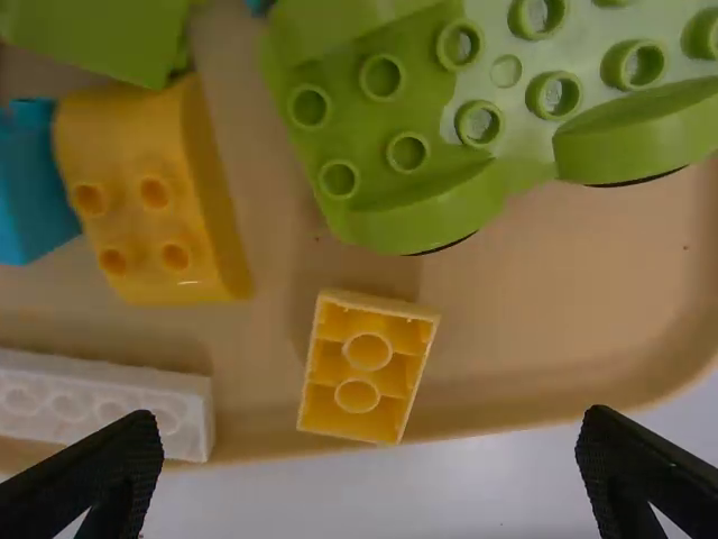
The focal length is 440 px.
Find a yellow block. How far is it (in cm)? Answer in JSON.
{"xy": [136, 151], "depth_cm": 10.0}
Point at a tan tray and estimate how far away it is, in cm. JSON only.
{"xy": [577, 303], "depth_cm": 13.5}
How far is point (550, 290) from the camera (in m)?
0.13
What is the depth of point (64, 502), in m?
0.07
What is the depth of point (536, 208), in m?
0.12
